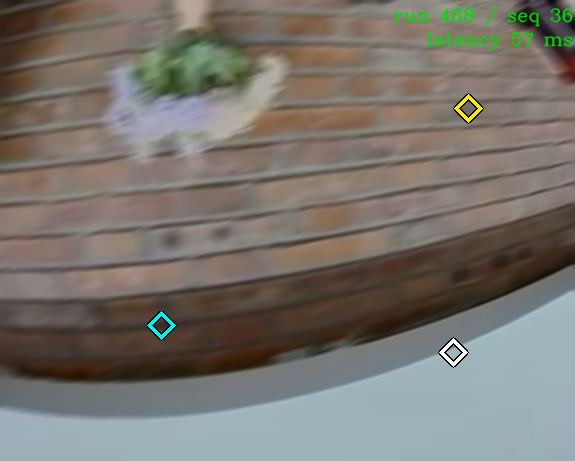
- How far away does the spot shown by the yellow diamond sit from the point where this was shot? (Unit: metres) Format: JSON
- {"estimate_m": 0.524}
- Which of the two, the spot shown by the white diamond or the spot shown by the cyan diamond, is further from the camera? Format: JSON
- {"estimate": "spot shown by the cyan diamond"}
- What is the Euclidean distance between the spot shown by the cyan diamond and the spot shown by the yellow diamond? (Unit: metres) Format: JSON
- {"estimate_m": 0.725}
